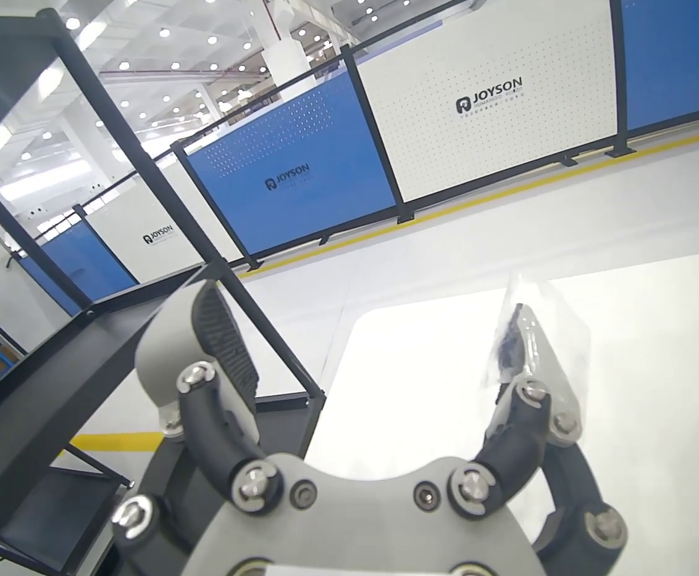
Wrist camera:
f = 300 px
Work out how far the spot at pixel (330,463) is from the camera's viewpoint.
0.9 ft
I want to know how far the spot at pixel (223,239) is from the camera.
8.8 ft
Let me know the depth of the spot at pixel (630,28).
4.4 ft
